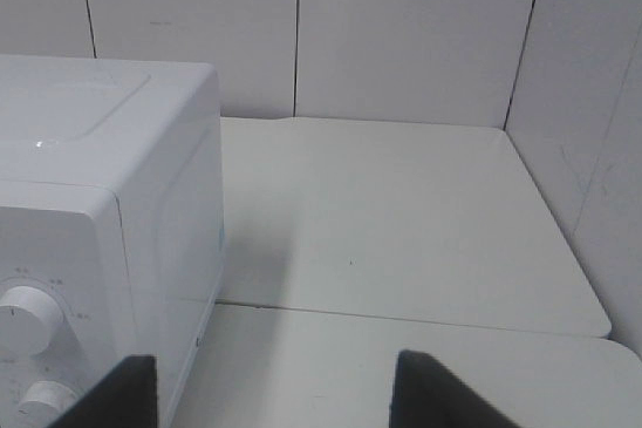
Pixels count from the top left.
- whats the distance gripper tips -> the timer knob near (26,321)
Roughly is fine. Don't use digits.
- Two hundred thirty-seven millimetres.
- How far should I advance the hand so its fingertips are level with the microwave near (62,233)? Roughly is fine. Don't use digits.
- One hundred eighty-seven millimetres.
- Follow the gripper's pointing line: does it get within 50 millimetres of the microwave near (62,233)? (Y/N)
- N.
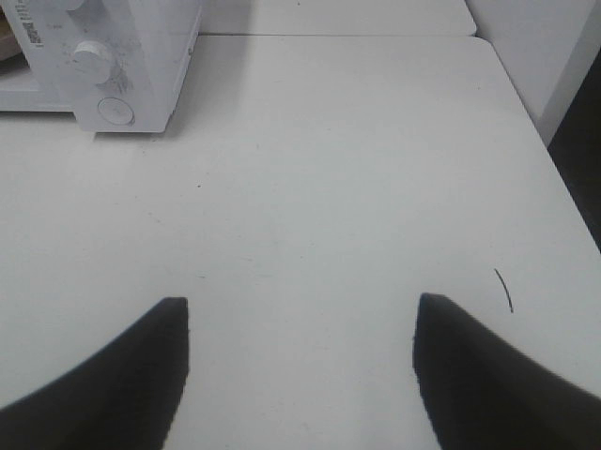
- whats the distance gripper tips -> the microwave near (107,61)
Roughly is fine. Don't use digits.
- Three hundred ninety-six millimetres.
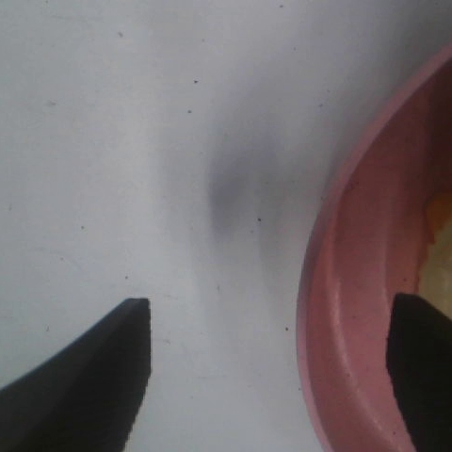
- whats the distance gripper tips -> the round pink plate near (447,127)
Roughly is fine. Don't use digits.
- Eighty-eight millimetres.
